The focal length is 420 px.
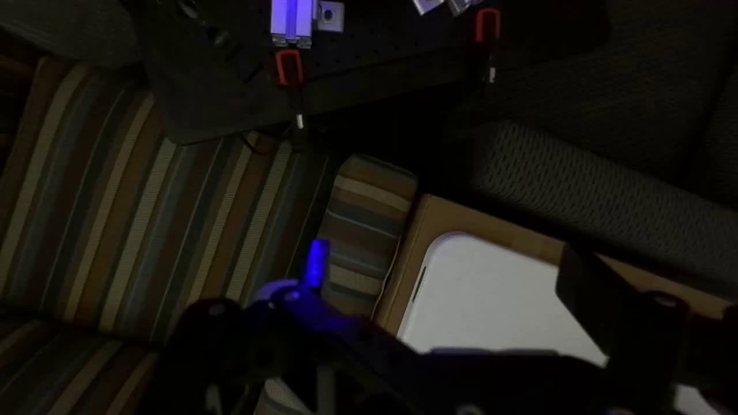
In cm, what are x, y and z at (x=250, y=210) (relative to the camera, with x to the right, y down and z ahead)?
(-23.3, -0.2, 82.7)

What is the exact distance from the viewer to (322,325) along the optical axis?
97 mm

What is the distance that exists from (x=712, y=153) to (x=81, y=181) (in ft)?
4.067

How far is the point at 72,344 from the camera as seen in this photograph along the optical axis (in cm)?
76.0

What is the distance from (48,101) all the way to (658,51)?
121.4cm

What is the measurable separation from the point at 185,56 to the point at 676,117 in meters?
0.968

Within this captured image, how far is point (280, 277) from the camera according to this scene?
0.845m

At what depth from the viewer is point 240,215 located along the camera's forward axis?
82.5 cm

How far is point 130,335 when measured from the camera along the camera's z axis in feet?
2.686

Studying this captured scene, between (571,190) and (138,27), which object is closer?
(138,27)

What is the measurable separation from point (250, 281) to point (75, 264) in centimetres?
32.1

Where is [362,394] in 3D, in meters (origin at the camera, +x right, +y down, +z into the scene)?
(-0.002, 0.041, 0.095)

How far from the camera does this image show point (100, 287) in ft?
2.638

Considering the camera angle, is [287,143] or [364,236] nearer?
[364,236]

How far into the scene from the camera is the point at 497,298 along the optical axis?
0.641 m

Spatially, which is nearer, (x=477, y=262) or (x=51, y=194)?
(x=477, y=262)

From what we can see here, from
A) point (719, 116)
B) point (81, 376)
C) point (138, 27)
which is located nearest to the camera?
point (138, 27)

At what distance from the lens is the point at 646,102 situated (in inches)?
35.44

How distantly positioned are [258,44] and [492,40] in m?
0.322

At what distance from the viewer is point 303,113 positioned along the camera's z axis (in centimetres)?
58.0

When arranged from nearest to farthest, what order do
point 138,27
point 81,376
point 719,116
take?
point 138,27
point 81,376
point 719,116

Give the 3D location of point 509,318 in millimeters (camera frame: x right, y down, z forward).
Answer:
(213, 164, 646)

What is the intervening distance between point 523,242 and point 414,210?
18.2cm
